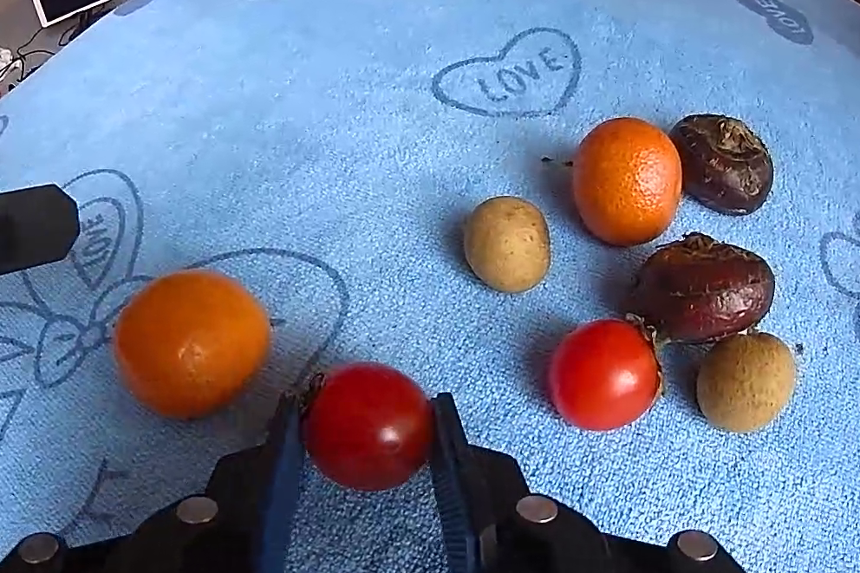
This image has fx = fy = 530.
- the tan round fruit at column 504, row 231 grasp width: 0.9 inches.
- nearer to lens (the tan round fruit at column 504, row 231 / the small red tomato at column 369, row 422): The small red tomato.
